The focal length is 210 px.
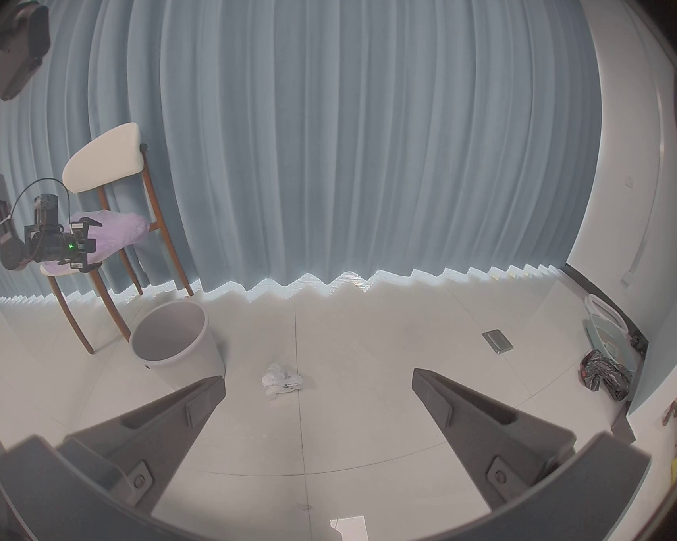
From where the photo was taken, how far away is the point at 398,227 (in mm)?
902

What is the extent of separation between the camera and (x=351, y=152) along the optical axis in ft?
2.286

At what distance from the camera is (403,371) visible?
613 mm

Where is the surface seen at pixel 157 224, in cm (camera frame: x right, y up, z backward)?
(-71.6, 19.2, -63.1)

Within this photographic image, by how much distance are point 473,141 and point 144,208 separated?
1.486 meters

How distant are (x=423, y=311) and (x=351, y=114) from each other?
2.688ft

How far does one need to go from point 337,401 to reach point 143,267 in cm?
110.1

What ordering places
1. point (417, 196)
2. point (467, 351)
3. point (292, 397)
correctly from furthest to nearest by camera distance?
1. point (417, 196)
2. point (467, 351)
3. point (292, 397)

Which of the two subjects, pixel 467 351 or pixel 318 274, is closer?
pixel 467 351

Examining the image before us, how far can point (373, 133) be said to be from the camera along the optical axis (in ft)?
2.213

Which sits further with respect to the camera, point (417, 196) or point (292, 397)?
point (417, 196)

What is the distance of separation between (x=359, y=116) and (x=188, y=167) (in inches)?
25.77

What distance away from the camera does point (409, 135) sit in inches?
27.00

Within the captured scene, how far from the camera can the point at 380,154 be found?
0.702m

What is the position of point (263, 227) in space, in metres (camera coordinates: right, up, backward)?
(-0.315, 0.182, -0.828)

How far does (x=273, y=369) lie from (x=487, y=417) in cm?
58.9

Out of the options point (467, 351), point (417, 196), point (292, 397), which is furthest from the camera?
point (417, 196)

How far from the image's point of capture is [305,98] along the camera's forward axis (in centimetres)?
59.7

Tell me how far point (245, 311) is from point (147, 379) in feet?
1.529

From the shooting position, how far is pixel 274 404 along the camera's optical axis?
0.497 meters

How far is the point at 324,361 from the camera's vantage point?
636mm

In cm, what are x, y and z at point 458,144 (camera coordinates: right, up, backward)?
(50.3, 52.1, -71.4)

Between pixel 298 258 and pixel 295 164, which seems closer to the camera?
pixel 295 164
